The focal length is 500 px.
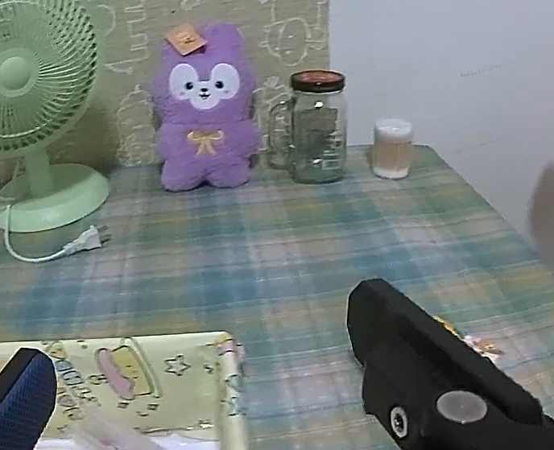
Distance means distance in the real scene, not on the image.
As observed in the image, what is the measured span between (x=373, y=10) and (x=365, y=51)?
6.5cm

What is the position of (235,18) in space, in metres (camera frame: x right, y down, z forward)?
(-0.057, -0.292, 0.659)

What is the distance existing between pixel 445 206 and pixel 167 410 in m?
0.446

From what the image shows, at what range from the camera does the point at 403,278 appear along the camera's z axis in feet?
1.585

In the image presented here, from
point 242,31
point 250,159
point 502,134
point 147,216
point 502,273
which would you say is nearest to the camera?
point 502,273

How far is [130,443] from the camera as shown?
0.835 feet

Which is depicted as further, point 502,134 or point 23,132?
point 502,134

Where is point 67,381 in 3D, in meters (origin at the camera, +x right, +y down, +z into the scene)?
(-0.127, 0.097, 0.274)

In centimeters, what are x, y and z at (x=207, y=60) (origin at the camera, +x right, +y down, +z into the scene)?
(-9.1, -21.8, 62.7)

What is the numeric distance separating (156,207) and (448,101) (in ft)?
1.641

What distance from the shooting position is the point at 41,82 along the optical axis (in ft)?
1.535

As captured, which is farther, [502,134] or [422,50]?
[502,134]

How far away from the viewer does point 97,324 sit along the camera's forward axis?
42.7 cm

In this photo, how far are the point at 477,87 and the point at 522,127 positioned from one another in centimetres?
13.6

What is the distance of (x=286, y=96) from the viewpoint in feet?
2.381

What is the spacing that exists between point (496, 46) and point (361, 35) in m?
0.245

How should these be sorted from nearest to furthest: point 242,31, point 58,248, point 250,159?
point 58,248 < point 242,31 < point 250,159

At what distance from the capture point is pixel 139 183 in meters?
0.685

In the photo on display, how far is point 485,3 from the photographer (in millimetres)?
698

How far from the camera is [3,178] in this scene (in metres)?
0.698

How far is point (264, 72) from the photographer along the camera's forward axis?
0.703 meters

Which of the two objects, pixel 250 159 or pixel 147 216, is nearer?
pixel 147 216

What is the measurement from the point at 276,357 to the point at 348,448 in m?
0.105
